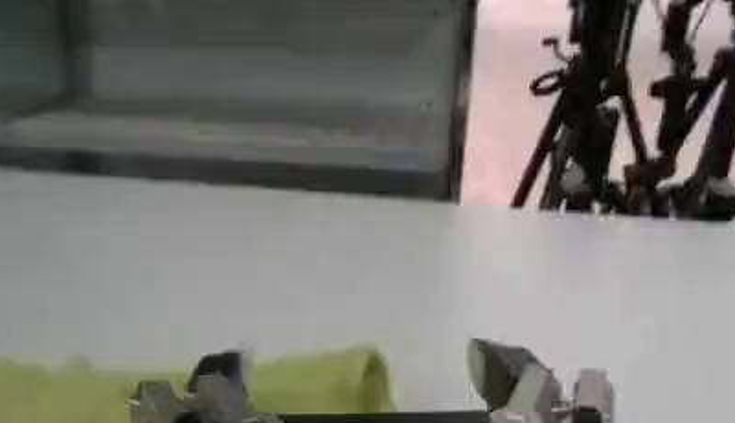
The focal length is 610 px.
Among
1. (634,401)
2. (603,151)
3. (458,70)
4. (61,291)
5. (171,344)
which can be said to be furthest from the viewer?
(458,70)

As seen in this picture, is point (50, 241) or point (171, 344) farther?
point (50, 241)

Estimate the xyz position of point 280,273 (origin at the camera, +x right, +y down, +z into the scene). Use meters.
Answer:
(-0.067, 0.047, 0.465)

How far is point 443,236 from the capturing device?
0.545 m

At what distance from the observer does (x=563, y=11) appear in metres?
1.351

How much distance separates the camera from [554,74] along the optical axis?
1308 millimetres

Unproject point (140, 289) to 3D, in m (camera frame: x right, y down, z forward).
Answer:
(-0.163, 0.056, 0.431)

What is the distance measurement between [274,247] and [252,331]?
0.457 ft

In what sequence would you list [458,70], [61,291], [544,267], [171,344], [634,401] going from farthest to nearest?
[458,70], [544,267], [61,291], [171,344], [634,401]

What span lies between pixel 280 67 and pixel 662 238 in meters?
1.047

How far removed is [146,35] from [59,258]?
1105 millimetres

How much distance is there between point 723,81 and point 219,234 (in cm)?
101.0

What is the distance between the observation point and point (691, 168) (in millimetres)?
1181

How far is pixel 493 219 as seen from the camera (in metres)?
0.585

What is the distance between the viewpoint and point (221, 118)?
126.4 cm

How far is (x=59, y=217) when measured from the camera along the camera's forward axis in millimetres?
559

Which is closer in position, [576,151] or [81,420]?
[81,420]

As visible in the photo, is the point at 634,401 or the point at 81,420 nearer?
the point at 81,420

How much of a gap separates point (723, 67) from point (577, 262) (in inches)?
32.79

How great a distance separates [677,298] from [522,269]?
4.35 inches

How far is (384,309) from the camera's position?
41.5cm

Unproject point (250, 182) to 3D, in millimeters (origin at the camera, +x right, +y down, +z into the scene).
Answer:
(-284, -68, 1477)

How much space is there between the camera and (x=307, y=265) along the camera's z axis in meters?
0.477
